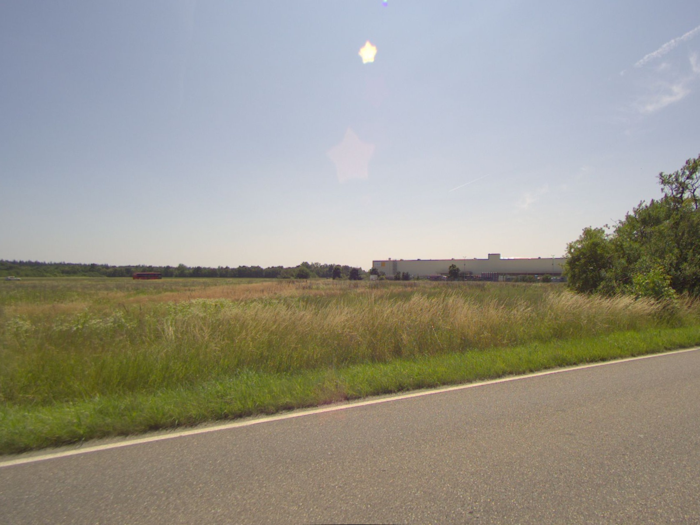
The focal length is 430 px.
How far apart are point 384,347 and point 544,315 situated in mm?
5148

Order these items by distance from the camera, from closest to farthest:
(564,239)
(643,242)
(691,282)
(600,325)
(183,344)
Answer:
(183,344) < (600,325) < (691,282) < (643,242) < (564,239)

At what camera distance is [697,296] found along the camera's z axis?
16.9 metres

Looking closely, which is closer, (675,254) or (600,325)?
(600,325)

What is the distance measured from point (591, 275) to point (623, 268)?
5048 millimetres

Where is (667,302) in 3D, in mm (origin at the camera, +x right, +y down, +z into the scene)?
(10176, 1218, 13559)

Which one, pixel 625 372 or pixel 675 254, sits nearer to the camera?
pixel 625 372

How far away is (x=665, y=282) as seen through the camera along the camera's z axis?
1437 cm

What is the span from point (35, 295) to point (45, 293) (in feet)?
10.2

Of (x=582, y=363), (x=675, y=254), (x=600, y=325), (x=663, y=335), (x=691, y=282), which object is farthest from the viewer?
(x=675, y=254)

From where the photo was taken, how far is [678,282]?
1655cm

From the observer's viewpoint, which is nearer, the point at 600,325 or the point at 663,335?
the point at 663,335

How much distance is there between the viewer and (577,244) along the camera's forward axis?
2441 centimetres

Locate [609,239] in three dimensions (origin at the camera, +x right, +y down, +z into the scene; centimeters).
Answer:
(1404, -117, 2298)

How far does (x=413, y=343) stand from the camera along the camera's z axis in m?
8.93

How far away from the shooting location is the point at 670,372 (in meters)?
6.65

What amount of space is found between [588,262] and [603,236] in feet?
5.28

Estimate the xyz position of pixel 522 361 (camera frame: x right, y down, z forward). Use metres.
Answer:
(2.92, 1.61, 7.21)

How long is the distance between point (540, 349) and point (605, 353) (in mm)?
1300

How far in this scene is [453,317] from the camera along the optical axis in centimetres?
930

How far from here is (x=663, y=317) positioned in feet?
44.5

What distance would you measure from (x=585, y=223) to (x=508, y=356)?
19826 mm

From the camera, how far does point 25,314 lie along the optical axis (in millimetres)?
14980
